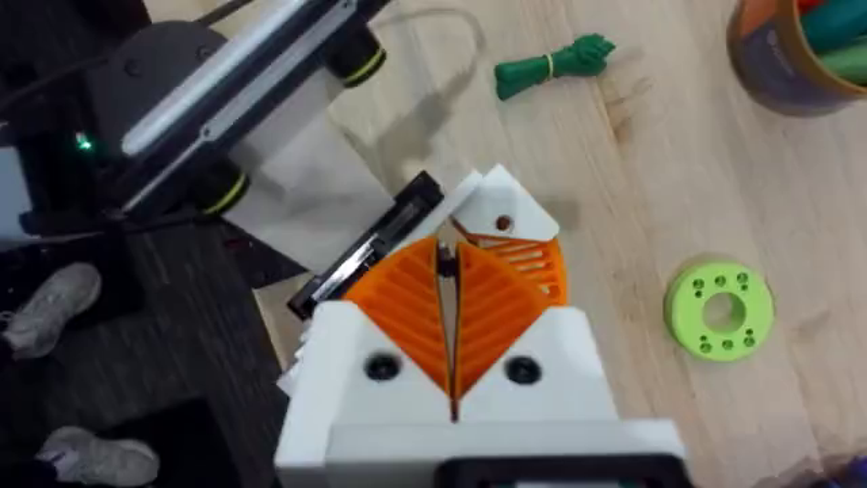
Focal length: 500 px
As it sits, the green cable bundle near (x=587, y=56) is 2.3 centimeters tall.
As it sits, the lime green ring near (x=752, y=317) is 2.1 centimeters tall.
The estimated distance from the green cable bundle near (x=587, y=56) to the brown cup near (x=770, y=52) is 13.9 centimeters.
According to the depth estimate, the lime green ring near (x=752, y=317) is 43.1 centimeters from the camera.
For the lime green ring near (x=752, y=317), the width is 9.2 centimeters.
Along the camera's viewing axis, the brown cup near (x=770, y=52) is 39.0 centimeters out.
